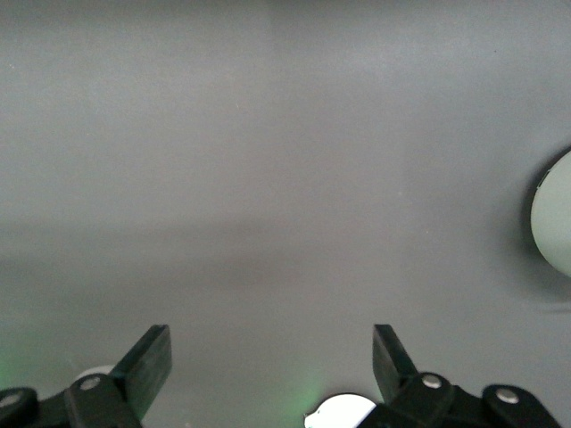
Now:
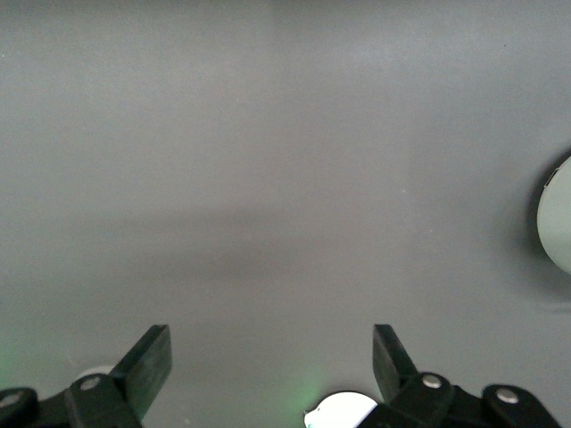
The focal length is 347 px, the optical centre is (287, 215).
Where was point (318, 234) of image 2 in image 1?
[316, 237]
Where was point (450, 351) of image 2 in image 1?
[448, 352]
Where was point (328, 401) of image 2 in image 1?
[328, 403]
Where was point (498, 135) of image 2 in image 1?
[491, 138]
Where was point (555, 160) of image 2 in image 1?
[547, 162]
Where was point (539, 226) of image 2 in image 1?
[533, 226]
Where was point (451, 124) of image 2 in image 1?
[444, 127]
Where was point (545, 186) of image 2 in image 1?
[538, 187]
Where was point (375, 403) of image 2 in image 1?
[374, 404]
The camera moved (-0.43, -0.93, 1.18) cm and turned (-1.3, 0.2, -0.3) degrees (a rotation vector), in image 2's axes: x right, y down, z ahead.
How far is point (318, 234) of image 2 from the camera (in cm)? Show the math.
Same point in image 1: (316, 237)
Lens distortion: small
Without the rotation = (316, 237) rotated by (1.3, -0.2, 0.3) degrees = (315, 229)
Disparity in y = 229 - 234 = -5 px, too small to triangulate
Depth ≈ 61.2 cm
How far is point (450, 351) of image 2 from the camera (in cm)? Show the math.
Same point in image 1: (448, 352)
Lens distortion: small
Without the rotation = (448, 352) rotated by (1.3, -0.2, 0.3) degrees = (444, 344)
Disparity in y = 344 - 351 = -7 px, too small to triangulate
Depth ≈ 65.9 cm
